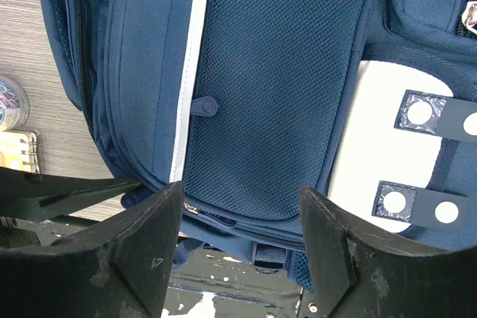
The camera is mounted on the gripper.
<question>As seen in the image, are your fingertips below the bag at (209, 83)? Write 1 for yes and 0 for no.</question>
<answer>1.</answer>
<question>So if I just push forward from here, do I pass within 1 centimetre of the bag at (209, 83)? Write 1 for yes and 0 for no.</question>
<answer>0</answer>
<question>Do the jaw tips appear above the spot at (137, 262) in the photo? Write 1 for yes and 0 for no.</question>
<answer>1.</answer>
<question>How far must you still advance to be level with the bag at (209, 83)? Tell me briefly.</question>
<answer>Roughly 8.1 centimetres ahead of the tips.</answer>
